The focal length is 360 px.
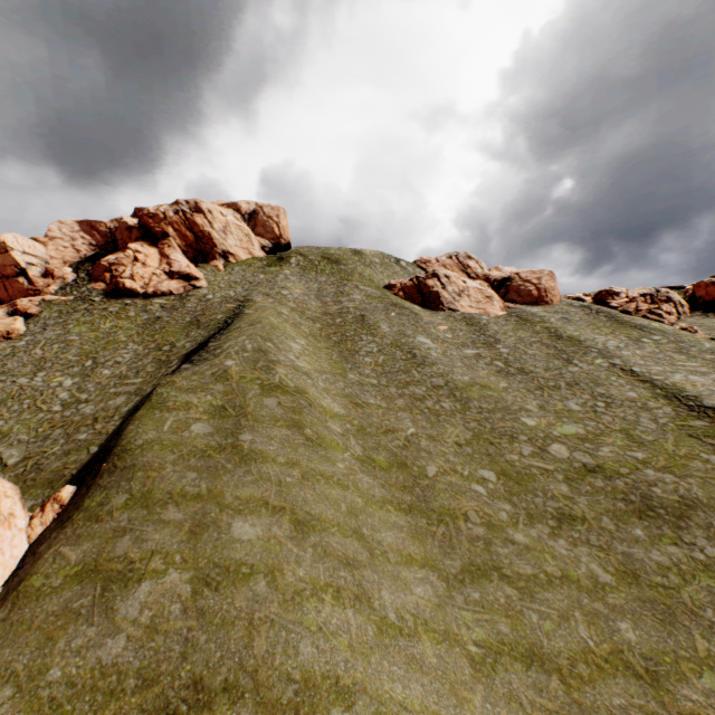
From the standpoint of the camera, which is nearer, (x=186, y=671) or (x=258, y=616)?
(x=186, y=671)

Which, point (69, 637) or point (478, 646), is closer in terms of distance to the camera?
point (69, 637)

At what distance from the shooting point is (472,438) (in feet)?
82.1

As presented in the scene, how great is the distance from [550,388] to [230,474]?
26776 millimetres

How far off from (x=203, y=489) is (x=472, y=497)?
46.1ft

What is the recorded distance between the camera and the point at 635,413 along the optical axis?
26.6 meters

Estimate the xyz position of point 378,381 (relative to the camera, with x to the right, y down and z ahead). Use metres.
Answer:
(1.81, 2.10, 31.25)

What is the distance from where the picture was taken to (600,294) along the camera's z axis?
5297 cm

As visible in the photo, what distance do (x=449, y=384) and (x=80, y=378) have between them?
3376 centimetres

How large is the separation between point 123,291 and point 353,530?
4729 centimetres

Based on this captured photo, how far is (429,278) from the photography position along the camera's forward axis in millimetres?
53312

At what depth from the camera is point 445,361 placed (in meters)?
34.6

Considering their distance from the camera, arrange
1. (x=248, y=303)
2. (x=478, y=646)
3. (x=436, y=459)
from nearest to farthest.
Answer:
(x=478, y=646)
(x=436, y=459)
(x=248, y=303)

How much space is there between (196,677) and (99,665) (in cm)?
282

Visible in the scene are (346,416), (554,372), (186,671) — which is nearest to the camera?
(186,671)

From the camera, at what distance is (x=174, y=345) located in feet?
123

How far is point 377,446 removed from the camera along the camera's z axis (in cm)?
2328

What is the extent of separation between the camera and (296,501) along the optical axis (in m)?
16.4

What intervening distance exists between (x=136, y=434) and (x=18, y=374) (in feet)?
78.7

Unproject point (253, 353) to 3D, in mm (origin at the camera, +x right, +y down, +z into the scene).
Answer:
(-8012, -300, 27422)

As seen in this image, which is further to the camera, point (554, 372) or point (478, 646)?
point (554, 372)

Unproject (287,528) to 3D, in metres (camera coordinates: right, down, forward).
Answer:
(-2.92, 7.16, 14.93)

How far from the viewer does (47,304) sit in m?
45.4
